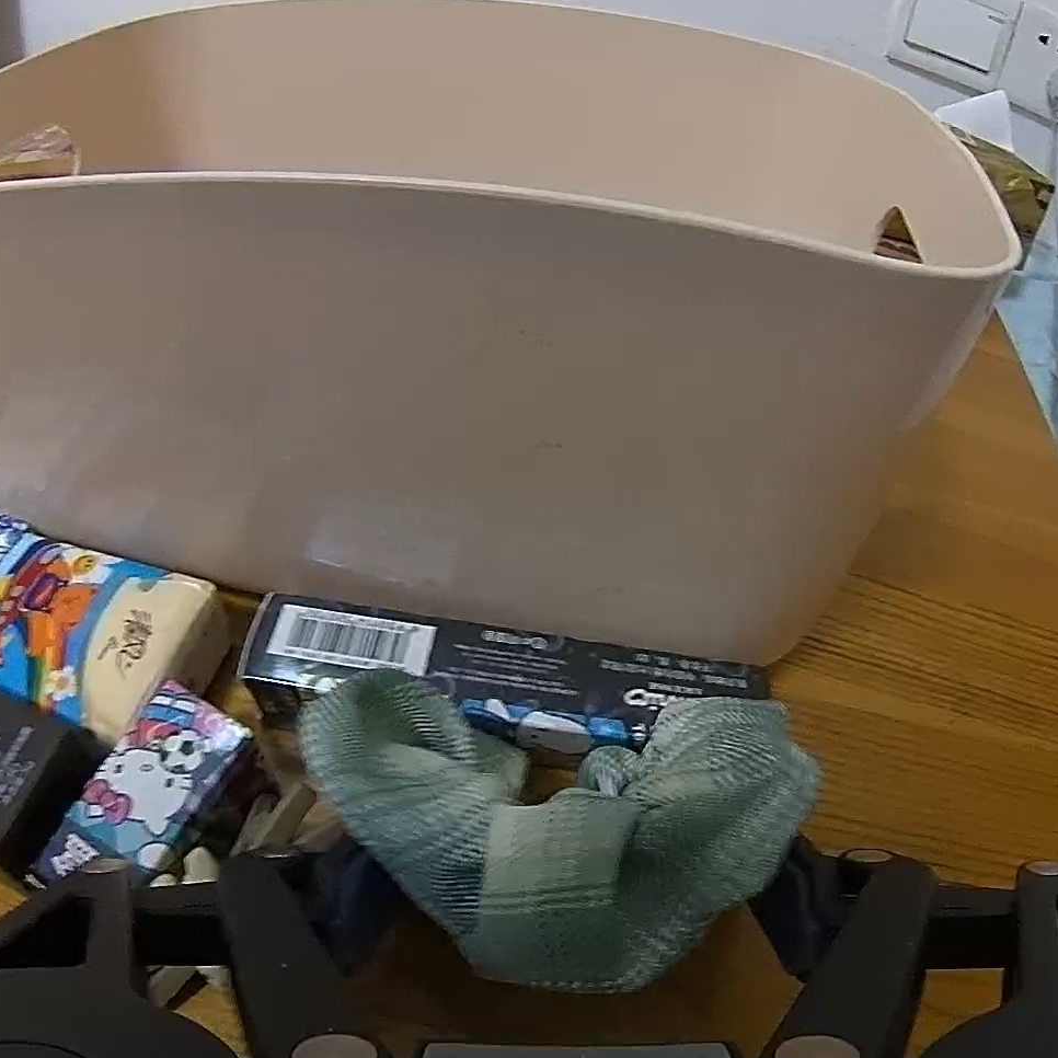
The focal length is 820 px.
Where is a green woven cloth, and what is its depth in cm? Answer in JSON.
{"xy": [590, 889], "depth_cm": 9.7}
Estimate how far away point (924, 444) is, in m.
0.28
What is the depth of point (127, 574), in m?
0.17
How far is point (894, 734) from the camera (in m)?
0.20
